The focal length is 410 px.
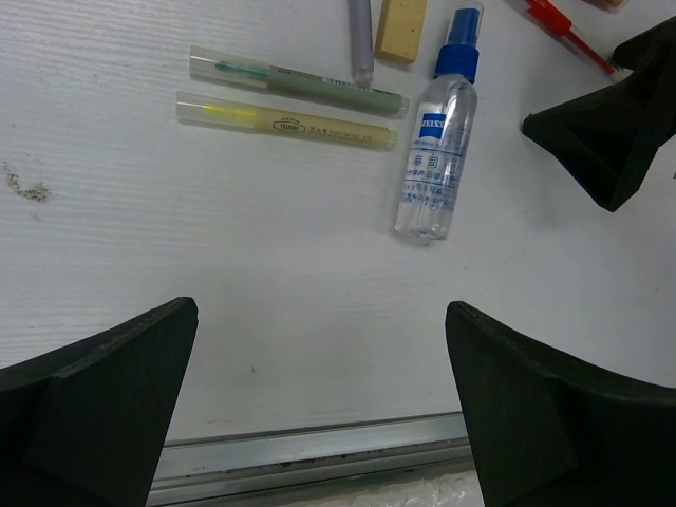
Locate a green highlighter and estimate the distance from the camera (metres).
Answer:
(296, 87), 0.215 metres

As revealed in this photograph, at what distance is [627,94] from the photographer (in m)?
0.19

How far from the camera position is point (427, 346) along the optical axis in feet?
0.92

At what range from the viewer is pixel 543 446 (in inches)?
3.14

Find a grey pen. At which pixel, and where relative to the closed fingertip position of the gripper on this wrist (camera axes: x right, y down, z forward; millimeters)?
(361, 37), offset (21, -136, 70)

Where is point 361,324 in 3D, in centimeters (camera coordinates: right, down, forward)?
(1.8, 4.1, 26.0)

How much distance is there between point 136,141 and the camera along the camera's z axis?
0.20m

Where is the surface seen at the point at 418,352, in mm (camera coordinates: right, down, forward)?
(57, 62, 277)

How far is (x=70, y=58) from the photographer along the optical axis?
0.19 meters

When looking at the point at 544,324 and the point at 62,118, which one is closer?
the point at 62,118

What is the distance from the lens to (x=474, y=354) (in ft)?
0.39

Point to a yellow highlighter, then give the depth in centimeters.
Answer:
(286, 121), 21.5 centimeters

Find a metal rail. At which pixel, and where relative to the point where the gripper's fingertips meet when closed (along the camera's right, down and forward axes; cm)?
(317, 449), offset (-0.5, 10.8, 12.2)

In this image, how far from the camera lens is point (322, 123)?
0.22 metres

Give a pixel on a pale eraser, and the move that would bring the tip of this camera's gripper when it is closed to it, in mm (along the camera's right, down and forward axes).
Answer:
(401, 30), offset (42, -141, 71)

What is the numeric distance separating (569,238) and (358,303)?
169 mm

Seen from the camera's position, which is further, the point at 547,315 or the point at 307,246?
the point at 547,315

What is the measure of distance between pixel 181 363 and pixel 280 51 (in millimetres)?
165

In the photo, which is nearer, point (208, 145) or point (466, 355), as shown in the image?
point (466, 355)

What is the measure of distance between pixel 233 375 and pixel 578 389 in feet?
0.66

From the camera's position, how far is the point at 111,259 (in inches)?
8.20

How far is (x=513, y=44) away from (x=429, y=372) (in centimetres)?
21.9

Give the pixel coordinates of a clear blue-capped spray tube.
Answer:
(433, 158)
